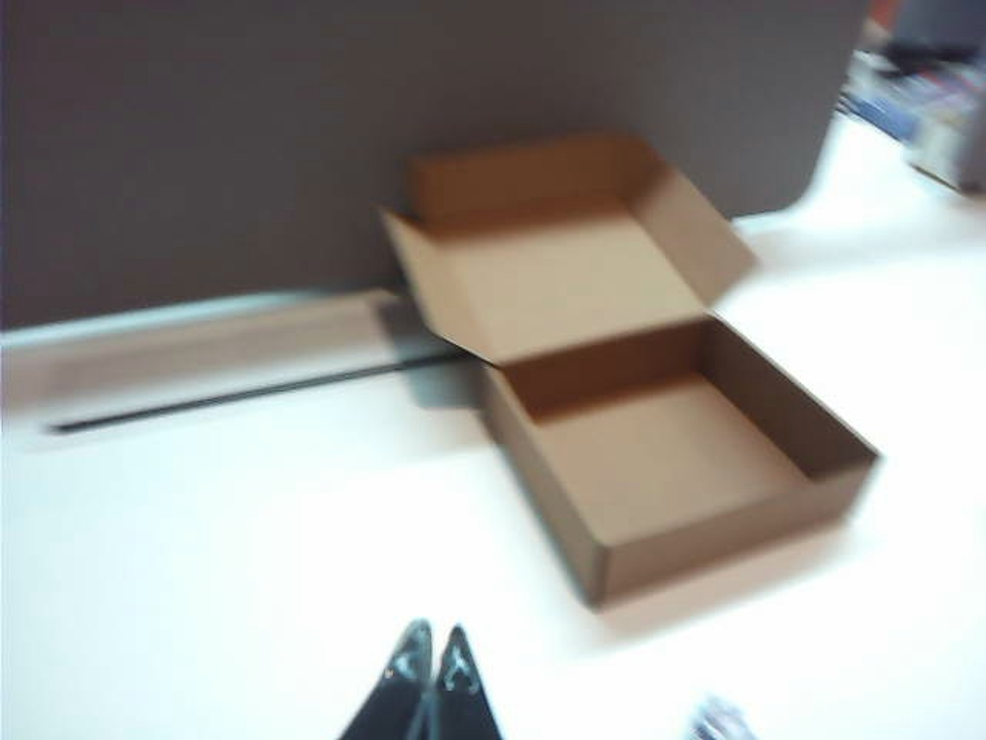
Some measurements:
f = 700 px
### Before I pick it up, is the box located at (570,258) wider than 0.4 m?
No.

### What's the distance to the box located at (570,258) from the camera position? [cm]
It's about 63.7 cm away.

